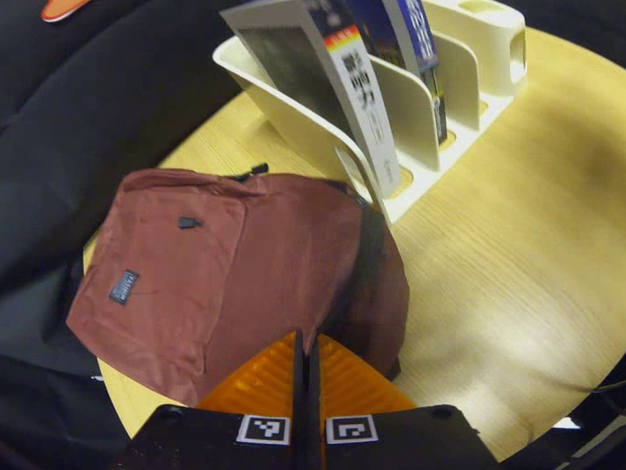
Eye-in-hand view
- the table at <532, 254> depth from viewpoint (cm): 22.1
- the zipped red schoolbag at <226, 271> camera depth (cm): 29.8
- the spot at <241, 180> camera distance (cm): 32.4
